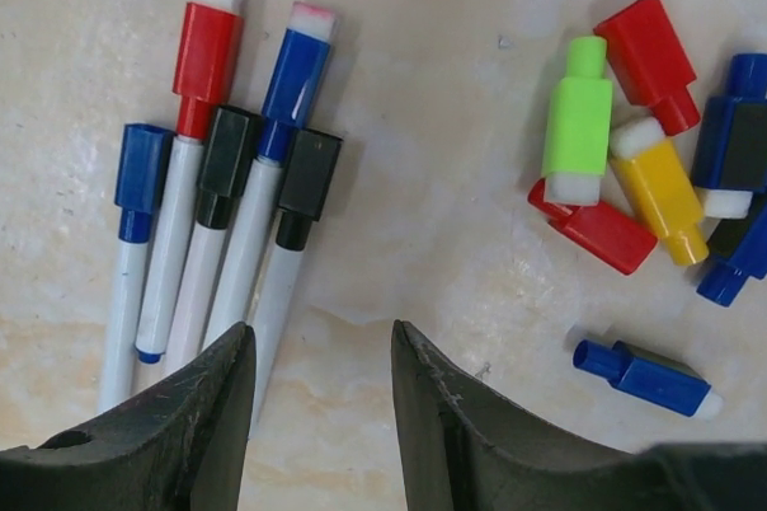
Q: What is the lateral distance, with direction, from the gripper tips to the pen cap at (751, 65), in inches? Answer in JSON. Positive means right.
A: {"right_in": 4}
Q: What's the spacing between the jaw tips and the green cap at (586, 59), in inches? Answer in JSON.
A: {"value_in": 4}
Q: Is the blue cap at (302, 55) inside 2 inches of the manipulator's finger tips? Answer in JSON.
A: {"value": false}
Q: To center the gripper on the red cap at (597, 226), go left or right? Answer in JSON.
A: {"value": "right"}
